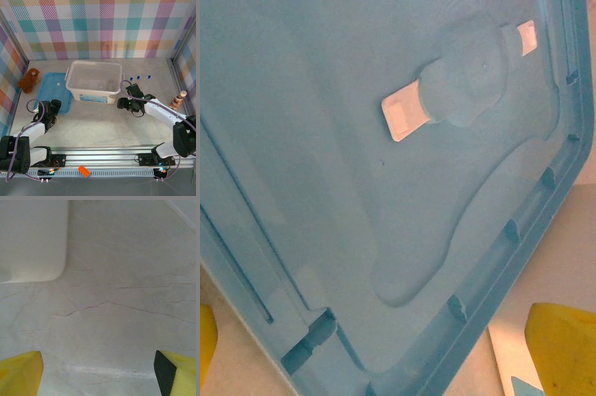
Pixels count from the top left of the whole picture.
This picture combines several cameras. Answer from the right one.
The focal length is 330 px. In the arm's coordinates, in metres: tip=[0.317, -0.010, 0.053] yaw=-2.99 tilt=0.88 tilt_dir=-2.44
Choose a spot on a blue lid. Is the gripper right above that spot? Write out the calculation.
Blue lid: pixel (356, 165)
Where the gripper would land: (307, 296)
Offset right in the image ≈ 0.022 m
Offset up in the image ≈ 0.046 m
Image right, in the arm's axes = (cos(yaw), sin(yaw)) = (cos(-2.99), sin(-2.99)) = (-0.989, -0.151)
Image up, in the arm's axes = (-sin(yaw), cos(yaw)) = (0.151, -0.989)
Move = offset right * image right + offset up * image up = 0.022 * (-0.989, -0.151) + 0.046 * (0.151, -0.989) = (-0.015, -0.049) m
New position = tip + move = (0.317, -0.010) + (-0.015, -0.049) = (0.302, -0.059) m
Distance to move = sqrt((-0.015)^2 + (-0.049)^2) = 0.051 m
Lined up (within 0.02 m)? 0.051 >= 0.02, so no
